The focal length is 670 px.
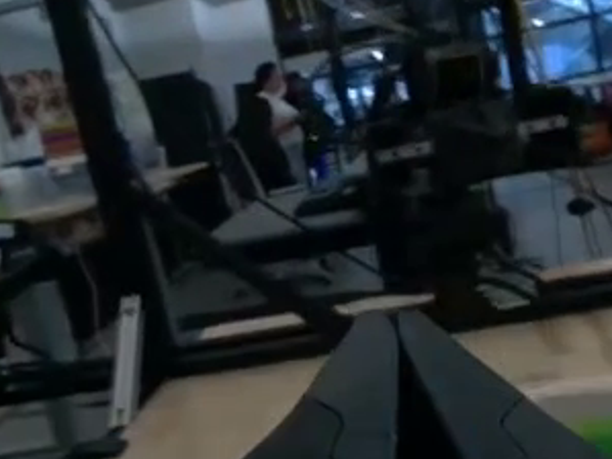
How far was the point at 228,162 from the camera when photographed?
152.27 inches

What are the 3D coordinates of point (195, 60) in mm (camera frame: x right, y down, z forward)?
(-820, -1257, 4975)

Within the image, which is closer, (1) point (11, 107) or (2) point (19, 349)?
(2) point (19, 349)

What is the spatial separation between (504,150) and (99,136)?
436mm

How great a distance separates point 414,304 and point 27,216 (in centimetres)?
172.3

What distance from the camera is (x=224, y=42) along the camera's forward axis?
4962 mm

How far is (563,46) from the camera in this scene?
16.311ft

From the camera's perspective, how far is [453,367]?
84 millimetres

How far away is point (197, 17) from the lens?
16.220ft

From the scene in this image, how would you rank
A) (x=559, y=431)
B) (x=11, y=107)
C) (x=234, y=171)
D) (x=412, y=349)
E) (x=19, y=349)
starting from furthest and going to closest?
1. (x=234, y=171)
2. (x=11, y=107)
3. (x=19, y=349)
4. (x=412, y=349)
5. (x=559, y=431)

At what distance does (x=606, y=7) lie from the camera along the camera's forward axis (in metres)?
4.860

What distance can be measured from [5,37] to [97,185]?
4.525m

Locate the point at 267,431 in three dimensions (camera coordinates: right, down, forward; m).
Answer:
(-0.035, 0.183, 0.606)

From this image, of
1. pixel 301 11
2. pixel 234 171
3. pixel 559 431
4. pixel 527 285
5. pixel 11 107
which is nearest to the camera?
pixel 559 431

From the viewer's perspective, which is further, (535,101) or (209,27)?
(209,27)

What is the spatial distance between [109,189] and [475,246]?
1.349 ft

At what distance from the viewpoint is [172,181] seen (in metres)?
3.553

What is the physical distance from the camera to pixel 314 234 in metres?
1.250

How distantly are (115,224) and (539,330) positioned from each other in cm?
47.7

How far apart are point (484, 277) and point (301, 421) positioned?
725 millimetres

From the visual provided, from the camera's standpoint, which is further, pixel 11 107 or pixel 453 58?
pixel 11 107

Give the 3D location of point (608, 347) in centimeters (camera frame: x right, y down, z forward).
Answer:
(28.6, 11.1, 62.0)

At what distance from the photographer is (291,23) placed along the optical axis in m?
4.939
